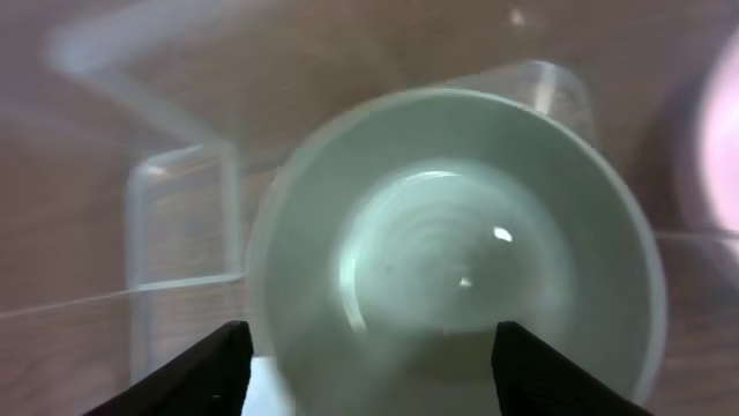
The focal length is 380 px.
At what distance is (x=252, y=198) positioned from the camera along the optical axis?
0.671 feet

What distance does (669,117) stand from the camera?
0.489ft

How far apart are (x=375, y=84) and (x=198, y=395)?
16.0 cm

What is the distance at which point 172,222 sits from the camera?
220mm

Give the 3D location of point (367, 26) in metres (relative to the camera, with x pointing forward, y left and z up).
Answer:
(0.197, -0.001, 0.095)

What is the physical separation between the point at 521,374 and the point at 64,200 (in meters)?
0.302

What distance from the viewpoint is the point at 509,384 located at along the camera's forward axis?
0.271 ft

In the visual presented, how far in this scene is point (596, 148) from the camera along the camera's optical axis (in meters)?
0.156

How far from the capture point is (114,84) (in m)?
0.255

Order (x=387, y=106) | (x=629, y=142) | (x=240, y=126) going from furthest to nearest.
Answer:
1. (x=240, y=126)
2. (x=629, y=142)
3. (x=387, y=106)

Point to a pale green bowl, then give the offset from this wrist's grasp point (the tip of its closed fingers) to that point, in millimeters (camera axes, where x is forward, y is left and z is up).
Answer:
(455, 242), offset (73, -40, 19)

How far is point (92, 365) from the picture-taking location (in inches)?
8.97

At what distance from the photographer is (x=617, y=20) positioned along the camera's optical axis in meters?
0.160

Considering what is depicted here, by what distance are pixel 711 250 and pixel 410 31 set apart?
0.519ft

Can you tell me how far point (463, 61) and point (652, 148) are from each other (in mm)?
88

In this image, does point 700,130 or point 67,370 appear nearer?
point 700,130

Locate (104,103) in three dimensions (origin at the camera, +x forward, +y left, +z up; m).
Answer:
(0.256, 0.180, 0.071)

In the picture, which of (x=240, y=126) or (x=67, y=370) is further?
(x=67, y=370)
